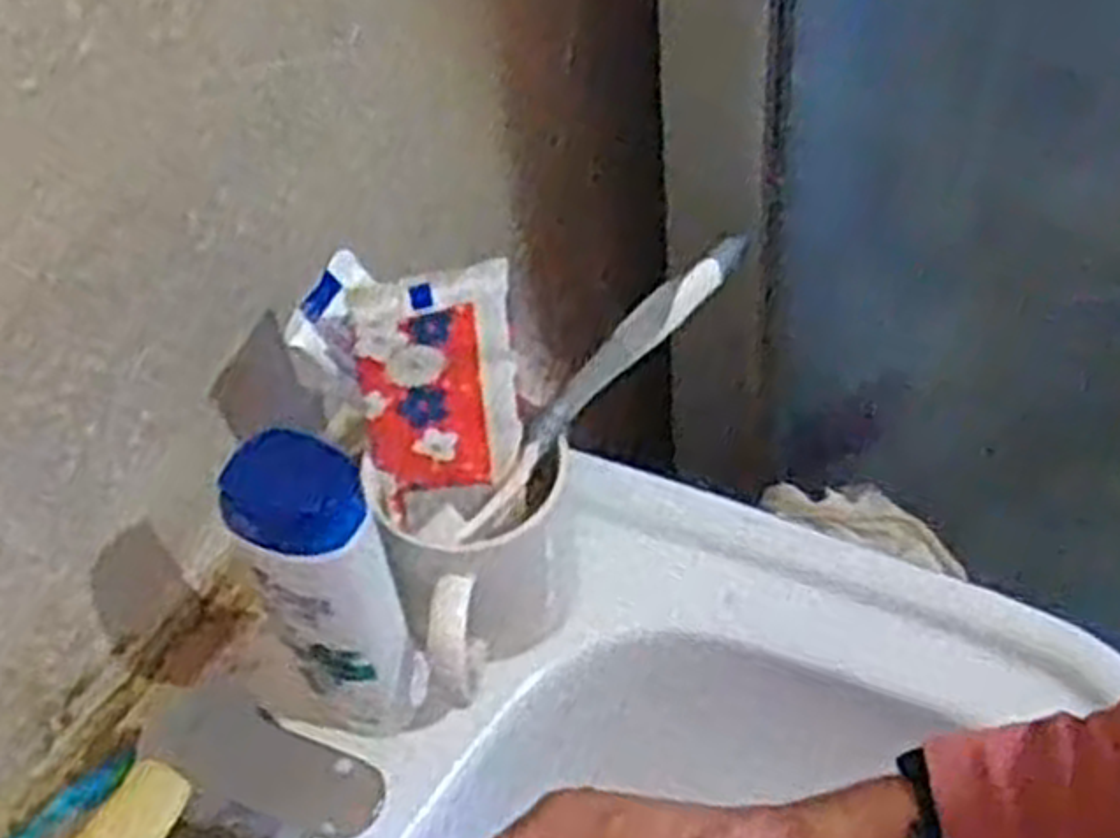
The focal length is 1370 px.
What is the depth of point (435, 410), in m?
0.52
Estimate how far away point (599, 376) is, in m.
0.53
